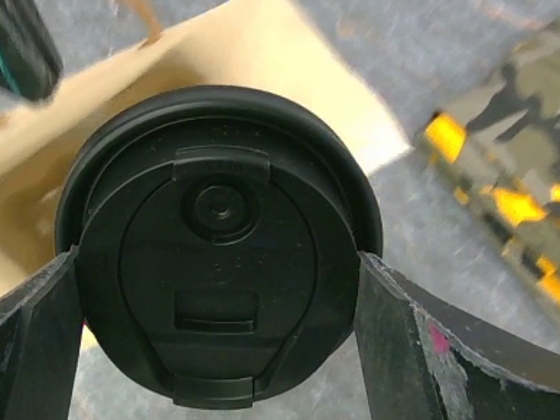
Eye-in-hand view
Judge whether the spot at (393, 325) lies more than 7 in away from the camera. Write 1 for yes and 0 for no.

0

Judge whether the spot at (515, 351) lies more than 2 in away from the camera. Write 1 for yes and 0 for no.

1

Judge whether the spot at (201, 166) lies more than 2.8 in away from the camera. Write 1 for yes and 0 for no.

1

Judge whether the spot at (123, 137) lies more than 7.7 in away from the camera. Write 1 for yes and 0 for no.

0

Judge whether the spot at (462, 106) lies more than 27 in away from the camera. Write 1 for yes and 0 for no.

0

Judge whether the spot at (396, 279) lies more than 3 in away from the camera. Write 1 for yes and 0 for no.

1

